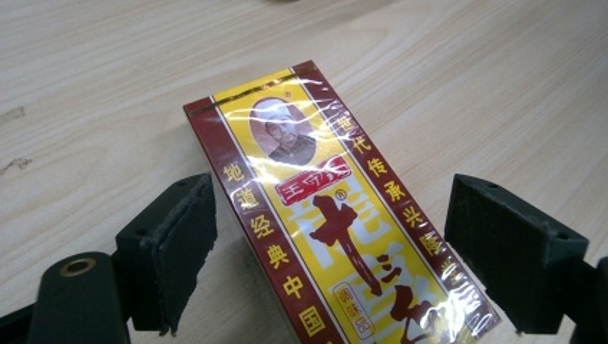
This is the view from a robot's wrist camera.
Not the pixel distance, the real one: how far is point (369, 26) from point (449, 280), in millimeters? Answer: The distance is about 148 mm.
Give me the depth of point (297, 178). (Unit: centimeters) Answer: Roughly 11.0 cm.
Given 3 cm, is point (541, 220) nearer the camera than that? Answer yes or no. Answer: no
